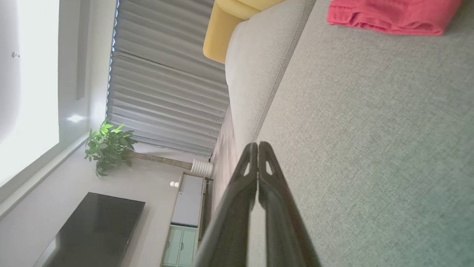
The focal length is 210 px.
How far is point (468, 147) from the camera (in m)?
0.106
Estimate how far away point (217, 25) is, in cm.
248.9
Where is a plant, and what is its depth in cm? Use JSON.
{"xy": [108, 142], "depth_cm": 315.3}
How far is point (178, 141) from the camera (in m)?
4.005
